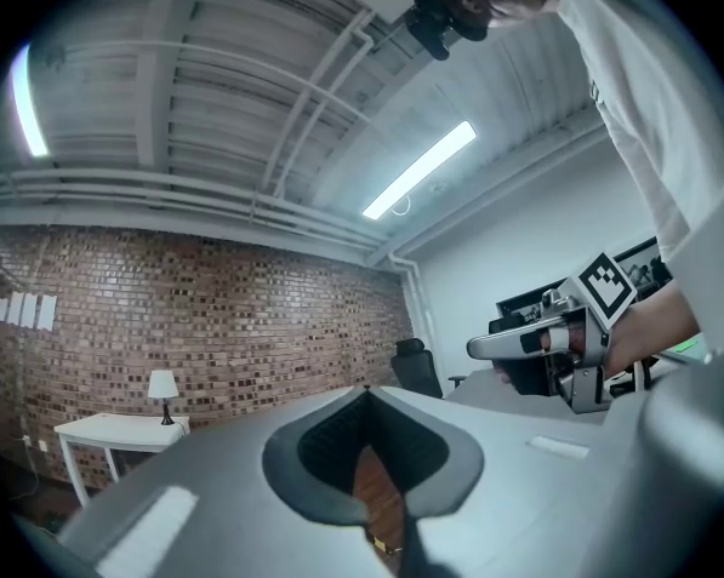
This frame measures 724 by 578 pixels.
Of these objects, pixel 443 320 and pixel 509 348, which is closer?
pixel 509 348

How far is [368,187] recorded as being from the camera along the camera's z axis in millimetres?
2097

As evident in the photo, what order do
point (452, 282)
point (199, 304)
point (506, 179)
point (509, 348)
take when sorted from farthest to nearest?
point (452, 282) → point (506, 179) → point (199, 304) → point (509, 348)

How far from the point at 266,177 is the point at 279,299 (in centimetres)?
120.4

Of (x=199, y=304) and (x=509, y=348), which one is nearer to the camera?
(x=509, y=348)

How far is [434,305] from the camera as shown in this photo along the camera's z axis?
2703 millimetres

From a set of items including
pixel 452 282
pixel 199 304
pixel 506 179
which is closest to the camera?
pixel 199 304

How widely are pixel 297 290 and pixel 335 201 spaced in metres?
1.224

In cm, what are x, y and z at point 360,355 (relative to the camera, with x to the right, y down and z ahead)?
(-1.6, 82.6, 217.5)

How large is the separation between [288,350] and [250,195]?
151.1 centimetres

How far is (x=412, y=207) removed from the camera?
98.45 inches

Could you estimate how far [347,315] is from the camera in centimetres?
227.6

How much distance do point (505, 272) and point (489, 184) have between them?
1104mm

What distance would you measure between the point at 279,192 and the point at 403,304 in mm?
2457

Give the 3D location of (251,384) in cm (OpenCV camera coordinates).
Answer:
(-96.8, 83.1, 134.4)

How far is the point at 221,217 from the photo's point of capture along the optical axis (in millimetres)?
1651

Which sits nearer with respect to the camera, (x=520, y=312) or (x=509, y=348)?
(x=509, y=348)

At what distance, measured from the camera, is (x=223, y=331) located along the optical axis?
1.366 m

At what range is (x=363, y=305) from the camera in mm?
2509

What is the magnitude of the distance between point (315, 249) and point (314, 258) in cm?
15.5

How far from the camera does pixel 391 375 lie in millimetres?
2355

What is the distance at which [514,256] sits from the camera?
1.913 m

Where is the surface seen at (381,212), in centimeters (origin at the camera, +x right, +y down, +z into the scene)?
(19.4, -77.6, 177.5)
